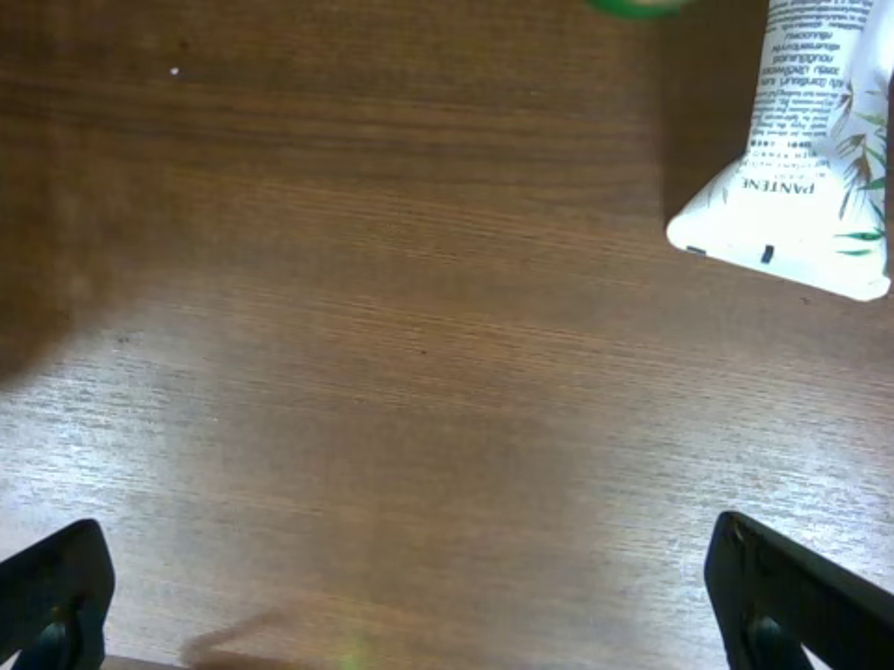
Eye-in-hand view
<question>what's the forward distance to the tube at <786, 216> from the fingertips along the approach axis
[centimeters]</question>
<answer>Around 13.1 centimeters to go.</answer>
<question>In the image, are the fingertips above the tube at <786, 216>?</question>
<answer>No.</answer>
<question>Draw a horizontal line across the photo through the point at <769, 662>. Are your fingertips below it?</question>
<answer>No.</answer>
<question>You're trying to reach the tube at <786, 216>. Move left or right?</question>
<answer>Right, judging by the image.</answer>
